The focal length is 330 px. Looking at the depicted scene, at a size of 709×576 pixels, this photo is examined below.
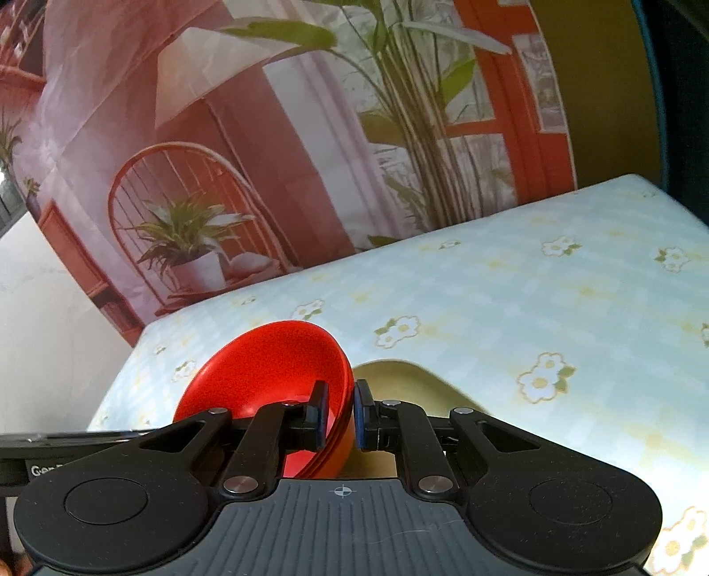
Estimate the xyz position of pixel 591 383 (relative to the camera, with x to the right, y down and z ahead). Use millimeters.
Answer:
(177, 52, 183)

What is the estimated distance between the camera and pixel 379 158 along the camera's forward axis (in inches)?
17.75

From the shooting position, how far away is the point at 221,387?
0.636 ft

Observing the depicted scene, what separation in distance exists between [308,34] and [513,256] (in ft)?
1.290

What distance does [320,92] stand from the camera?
0.395 meters

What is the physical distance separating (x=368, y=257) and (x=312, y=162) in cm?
17.4

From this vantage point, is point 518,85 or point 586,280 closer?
point 586,280

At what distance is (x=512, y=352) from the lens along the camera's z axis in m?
0.238

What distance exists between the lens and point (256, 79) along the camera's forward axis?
0.388 metres

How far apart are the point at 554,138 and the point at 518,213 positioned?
138 mm

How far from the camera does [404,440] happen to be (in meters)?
0.075

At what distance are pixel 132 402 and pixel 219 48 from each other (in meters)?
0.561

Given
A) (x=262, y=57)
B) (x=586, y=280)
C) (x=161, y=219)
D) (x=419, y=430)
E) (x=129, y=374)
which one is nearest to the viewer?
(x=419, y=430)

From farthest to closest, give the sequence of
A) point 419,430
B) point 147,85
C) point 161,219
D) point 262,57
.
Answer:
point 161,219, point 147,85, point 262,57, point 419,430

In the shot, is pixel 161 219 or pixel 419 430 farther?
pixel 161 219

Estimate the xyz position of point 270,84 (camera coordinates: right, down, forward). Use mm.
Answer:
(-103, -326, 393)

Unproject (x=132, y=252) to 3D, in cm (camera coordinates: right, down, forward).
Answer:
(-49.9, -13.6, 66.9)

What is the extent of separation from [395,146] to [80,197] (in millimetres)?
716

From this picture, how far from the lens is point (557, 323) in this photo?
23.5 cm

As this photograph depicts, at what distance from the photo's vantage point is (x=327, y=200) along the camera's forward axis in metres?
0.516

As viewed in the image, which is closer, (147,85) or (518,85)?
(518,85)

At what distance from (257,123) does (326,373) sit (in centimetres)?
42.4

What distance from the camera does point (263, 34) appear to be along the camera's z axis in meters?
0.337
